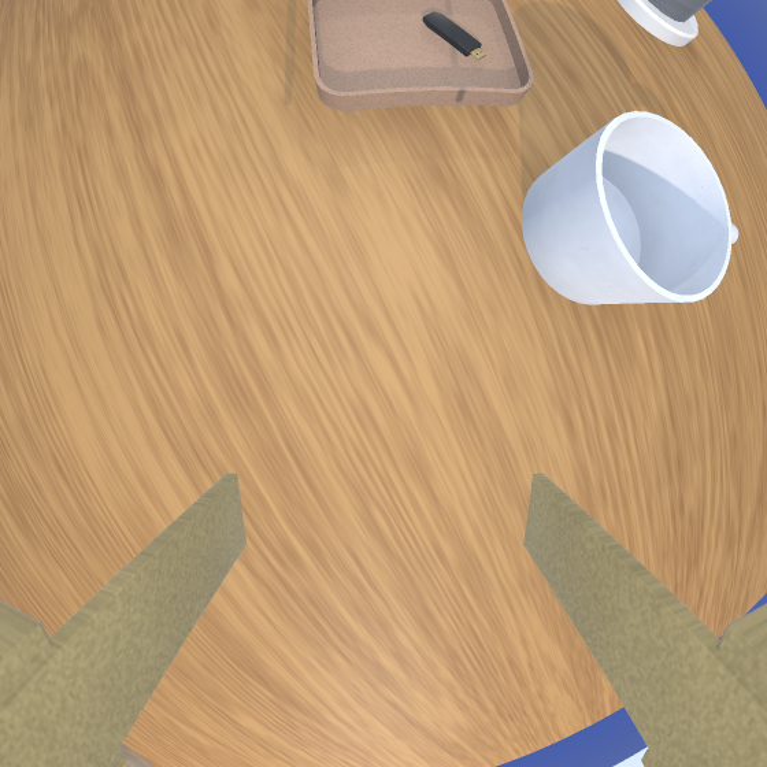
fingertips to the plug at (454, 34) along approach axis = 3.7 inches.
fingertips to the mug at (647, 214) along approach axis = 3.8 inches.
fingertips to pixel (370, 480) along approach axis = 4.4 inches.
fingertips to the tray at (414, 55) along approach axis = 3.9 inches.
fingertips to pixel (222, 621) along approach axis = 4.4 inches.
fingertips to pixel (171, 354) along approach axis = 4.1 inches.
